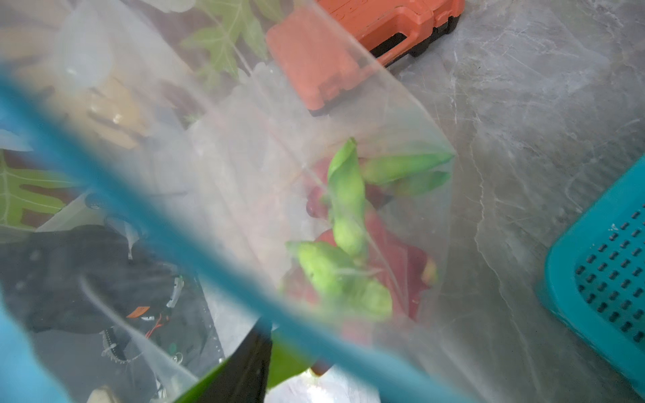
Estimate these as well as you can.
Distance, please: fingertips to the blue zip strip at <404, 385>. Report lengths in m. Format: JSON Answer: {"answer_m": 0.039}
